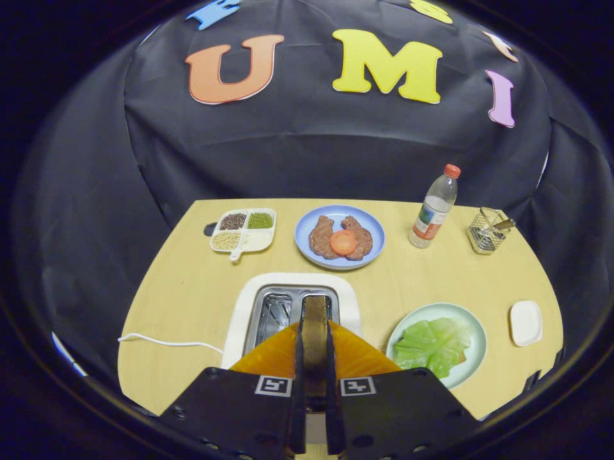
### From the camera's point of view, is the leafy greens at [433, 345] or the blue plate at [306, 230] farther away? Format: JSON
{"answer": "blue plate"}

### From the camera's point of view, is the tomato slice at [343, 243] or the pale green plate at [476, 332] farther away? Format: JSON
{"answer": "tomato slice"}

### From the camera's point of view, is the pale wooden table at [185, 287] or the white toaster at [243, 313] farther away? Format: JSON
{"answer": "pale wooden table"}

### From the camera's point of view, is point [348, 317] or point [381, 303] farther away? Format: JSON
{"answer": "point [381, 303]"}

